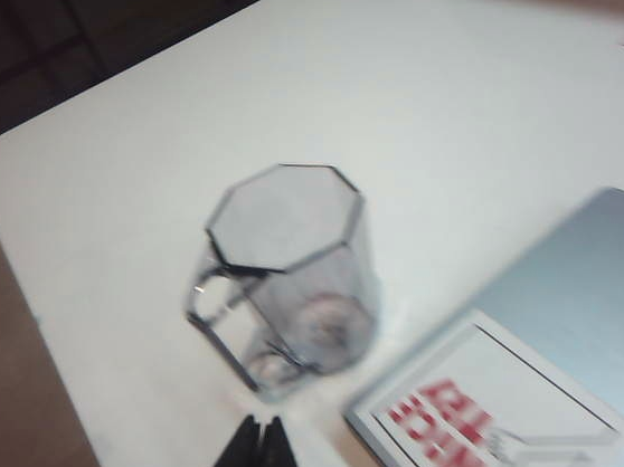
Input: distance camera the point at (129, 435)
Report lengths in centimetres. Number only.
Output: 30.3
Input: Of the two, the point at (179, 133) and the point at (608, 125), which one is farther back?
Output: point at (179, 133)
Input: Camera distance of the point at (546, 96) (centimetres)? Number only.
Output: 45.0
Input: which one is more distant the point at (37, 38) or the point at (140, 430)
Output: point at (37, 38)
